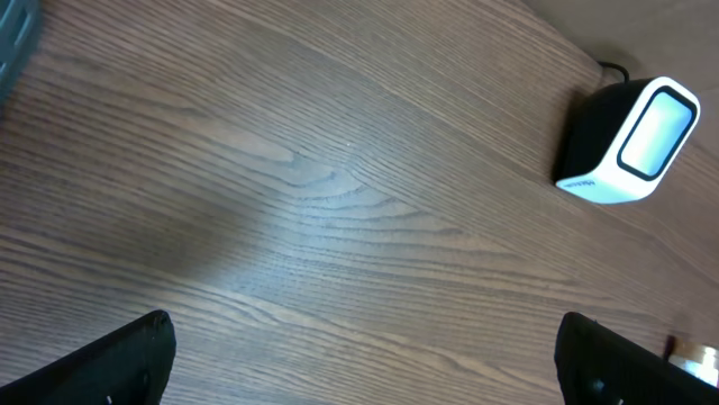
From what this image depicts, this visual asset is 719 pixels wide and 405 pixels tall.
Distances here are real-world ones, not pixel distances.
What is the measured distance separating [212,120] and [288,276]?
0.451ft

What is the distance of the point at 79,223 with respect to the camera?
0.250 metres

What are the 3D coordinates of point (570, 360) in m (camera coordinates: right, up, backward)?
(0.049, -0.036, -0.084)

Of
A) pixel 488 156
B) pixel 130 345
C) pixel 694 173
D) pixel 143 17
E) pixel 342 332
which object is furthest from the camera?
pixel 694 173

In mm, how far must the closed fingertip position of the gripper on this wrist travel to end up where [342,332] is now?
245

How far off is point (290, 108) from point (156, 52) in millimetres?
103

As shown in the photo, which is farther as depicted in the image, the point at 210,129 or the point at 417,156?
the point at 417,156

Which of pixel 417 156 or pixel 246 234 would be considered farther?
pixel 417 156

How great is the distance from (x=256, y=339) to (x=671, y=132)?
0.442 m

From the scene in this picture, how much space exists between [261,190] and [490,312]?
269 millimetres

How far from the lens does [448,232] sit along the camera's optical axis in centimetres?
36.5

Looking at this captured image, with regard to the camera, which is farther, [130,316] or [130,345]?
[130,316]

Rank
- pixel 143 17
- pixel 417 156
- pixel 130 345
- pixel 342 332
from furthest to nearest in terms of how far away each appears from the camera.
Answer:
pixel 417 156 → pixel 342 332 → pixel 143 17 → pixel 130 345

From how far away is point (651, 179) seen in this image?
1.239 feet

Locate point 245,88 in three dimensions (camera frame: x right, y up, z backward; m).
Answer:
(-0.091, 0.091, -0.287)

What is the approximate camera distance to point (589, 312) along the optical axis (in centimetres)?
44.7

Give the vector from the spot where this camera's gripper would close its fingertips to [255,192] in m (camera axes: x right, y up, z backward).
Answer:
(-0.084, 0.042, -0.198)

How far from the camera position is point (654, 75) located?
43.1 cm

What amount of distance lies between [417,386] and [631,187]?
0.985 ft

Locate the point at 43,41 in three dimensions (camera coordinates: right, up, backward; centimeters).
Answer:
(-21.0, 10.7, -23.9)

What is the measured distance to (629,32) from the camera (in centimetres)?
38.4

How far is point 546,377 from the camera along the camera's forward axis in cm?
42.4

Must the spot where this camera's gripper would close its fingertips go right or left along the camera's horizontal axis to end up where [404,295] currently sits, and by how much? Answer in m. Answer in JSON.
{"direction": "right", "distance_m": 0.043}

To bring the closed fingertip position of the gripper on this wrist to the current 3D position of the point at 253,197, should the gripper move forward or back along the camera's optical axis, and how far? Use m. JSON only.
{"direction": "forward", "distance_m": 0.198}

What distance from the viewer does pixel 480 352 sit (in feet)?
1.265

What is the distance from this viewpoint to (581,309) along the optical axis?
44.2 centimetres

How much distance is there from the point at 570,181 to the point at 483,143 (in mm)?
108
